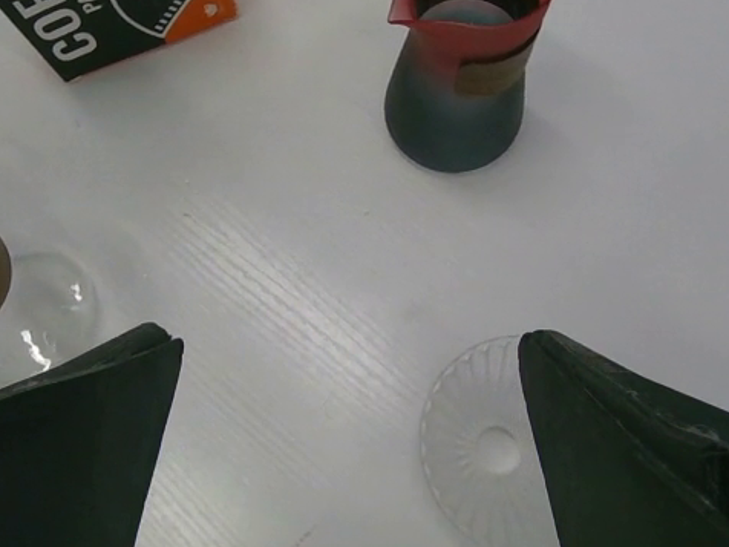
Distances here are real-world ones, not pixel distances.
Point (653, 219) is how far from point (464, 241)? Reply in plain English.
Just about 119 millimetres.
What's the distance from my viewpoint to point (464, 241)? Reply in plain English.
The camera is 375 millimetres from point (464, 241).
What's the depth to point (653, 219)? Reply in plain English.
Roughly 376 millimetres.
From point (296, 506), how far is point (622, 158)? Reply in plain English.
294 millimetres or so.
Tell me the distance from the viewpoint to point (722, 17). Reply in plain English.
417 millimetres.
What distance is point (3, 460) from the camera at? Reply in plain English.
77 millimetres, roughly.
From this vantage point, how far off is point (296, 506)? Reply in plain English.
The camera is 332 millimetres from point (296, 506).
